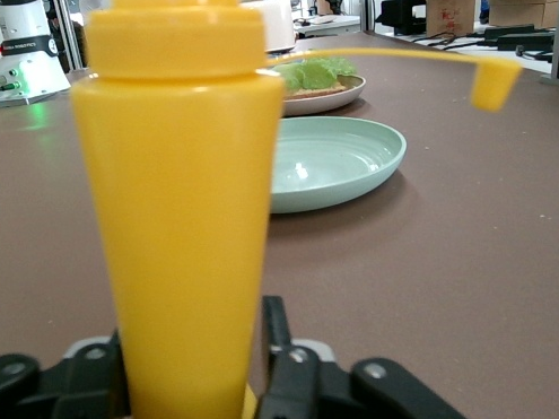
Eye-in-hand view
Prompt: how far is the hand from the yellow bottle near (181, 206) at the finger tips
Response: 10.2 centimeters.

